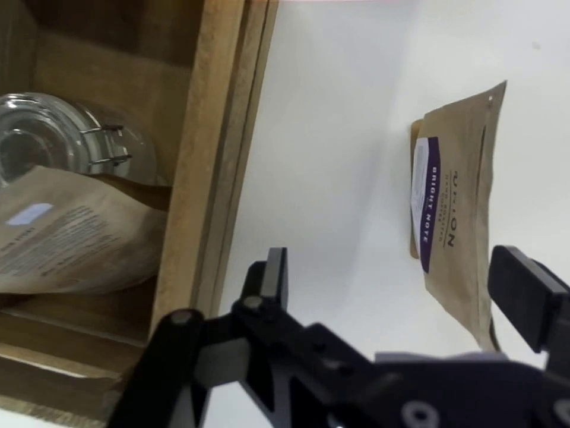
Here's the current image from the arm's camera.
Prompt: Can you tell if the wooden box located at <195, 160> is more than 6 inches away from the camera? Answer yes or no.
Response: Yes.

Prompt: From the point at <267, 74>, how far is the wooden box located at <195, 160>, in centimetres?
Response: ~15.8 centimetres.

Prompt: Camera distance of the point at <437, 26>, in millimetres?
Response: ~343 millimetres.

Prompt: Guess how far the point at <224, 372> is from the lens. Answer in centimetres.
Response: ~11.2 centimetres.

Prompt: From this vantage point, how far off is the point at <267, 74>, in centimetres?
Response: ~36.8 centimetres.

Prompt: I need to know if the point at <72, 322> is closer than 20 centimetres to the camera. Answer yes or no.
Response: No.

